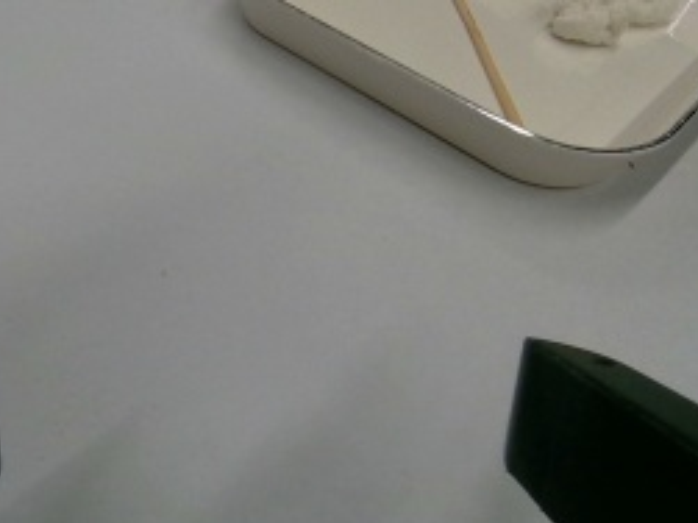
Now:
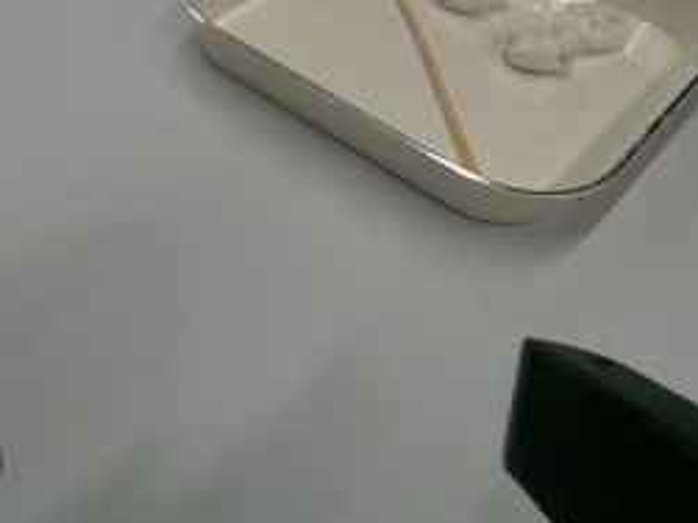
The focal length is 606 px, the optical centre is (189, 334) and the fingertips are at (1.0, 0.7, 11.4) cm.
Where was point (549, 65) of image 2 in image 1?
[597, 36]
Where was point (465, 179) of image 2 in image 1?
[515, 134]
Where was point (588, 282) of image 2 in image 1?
[642, 246]
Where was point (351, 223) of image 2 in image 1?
[397, 184]
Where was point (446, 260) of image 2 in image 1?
[495, 221]
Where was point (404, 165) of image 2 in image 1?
[452, 126]
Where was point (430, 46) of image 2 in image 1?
[474, 17]
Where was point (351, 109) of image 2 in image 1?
[401, 67]
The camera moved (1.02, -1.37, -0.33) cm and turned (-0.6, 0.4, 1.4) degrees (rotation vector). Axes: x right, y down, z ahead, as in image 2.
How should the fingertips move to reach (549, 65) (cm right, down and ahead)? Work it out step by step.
In image 1: (597, 36)
Lens distortion: small
Without the rotation = (597, 36) rotated by (0.6, -0.4, -1.4) degrees = (586, 20)
Parallax in y = 20 - 65 = -45 px
Pixels from centre = 20 - 334 = -314 px
Depth = (focal length * move down - pixels from centre * move ahead) / parallax = (606 * (-1.37) - (-314) * (-0.33)) / (-45) = (-830.22 - 103.62) / (-45) = -933.84 / (-45) = 20.8 cm
Right of the camera: about 12.5 cm
Down from the camera: about -9.3 cm
Offset = (right, down, depth) - fingertips = (12.5, -9.3, 20.8) - (1.0, 0.7, 11.4) = (11.5, -10.0, 9.4) cm
Between the fingers? no
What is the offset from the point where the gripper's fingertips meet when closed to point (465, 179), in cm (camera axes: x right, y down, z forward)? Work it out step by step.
In image 1: (515, 134)
Lens distortion: small
Without the rotation = (515, 134) rotated by (0.6, -0.4, -1.4) degrees = (506, 120)
Parallax in y = 120 - 179 = -59 px
Pixels from centre = 120 - 334 = -214 px
Depth = (focal length * move down - pixels from centre * move ahead) / parallax = (606 * (-1.37) - (-214) * (-0.33)) / (-59) = (-830.22 - 70.62) / (-59) = -900.84 / (-59) = 15.3 cm
Right of the camera = (x - centre x) * depth / focal length = (465 - 189) * 15.3 / 606 = 7.0 cm
Down from the camera = (y - centre y) * depth / focal length = (179 - 334) * 15.3 / 606 = -3.9 cm
Offset = (right, down, depth) - fingertips = (7.0, -3.9, 15.3) - (1.0, 0.7, 11.4) = (6.0, -4.6, 3.9) cm
Between the fingers? no
